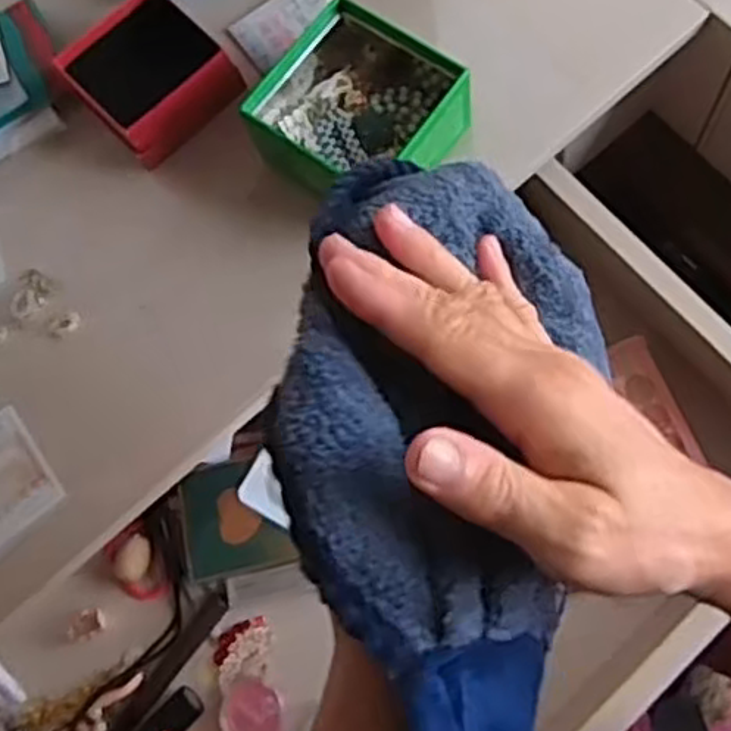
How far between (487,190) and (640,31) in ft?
1.199

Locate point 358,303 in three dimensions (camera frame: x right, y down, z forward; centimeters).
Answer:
(-0.1, -2.1, 29.2)

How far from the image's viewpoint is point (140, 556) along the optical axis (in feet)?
2.271

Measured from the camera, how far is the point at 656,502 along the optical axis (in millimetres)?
277

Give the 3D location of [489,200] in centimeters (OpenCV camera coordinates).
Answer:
(4.6, -6.1, 33.0)

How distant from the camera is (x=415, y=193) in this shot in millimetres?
330

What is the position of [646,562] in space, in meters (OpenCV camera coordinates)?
(0.083, 0.056, 0.276)

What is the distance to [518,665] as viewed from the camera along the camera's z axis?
332mm

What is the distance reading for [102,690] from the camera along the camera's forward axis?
68.6 cm

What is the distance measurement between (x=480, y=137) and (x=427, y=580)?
0.425 metres

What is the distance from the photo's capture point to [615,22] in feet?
2.043

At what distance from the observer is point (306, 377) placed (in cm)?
29.6

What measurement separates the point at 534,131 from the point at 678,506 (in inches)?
16.07

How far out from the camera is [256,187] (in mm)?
609

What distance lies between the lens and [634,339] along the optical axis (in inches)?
25.81
